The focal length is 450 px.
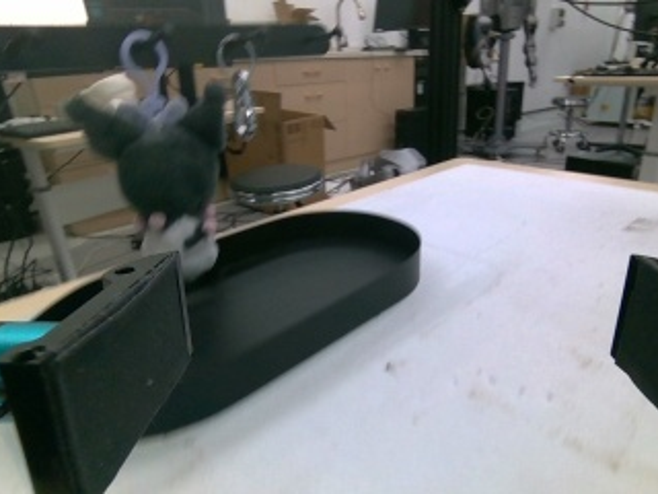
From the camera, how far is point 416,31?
11.765 ft

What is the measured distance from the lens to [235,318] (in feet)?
1.073

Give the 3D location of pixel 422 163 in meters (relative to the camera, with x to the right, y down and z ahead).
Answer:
(0.538, -0.478, 2.531)

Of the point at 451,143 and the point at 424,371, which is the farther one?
the point at 451,143

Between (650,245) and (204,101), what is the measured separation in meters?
0.404

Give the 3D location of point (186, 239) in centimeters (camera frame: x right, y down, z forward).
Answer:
(-9.5, -0.5, 30.4)

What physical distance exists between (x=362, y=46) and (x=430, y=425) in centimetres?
369.9

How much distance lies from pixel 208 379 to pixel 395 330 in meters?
0.128

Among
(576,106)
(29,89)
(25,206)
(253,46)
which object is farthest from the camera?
(576,106)

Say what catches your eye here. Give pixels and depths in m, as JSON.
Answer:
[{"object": "tray", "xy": [332, 278], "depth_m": 0.373}]

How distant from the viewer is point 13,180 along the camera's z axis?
7.546ft

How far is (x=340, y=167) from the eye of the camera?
3393 mm

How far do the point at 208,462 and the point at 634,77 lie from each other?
222.3cm

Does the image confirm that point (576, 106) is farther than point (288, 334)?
Yes

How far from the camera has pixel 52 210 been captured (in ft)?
5.306

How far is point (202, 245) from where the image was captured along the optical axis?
314 mm

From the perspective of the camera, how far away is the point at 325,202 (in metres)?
0.622

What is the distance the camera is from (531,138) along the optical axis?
13.082 feet
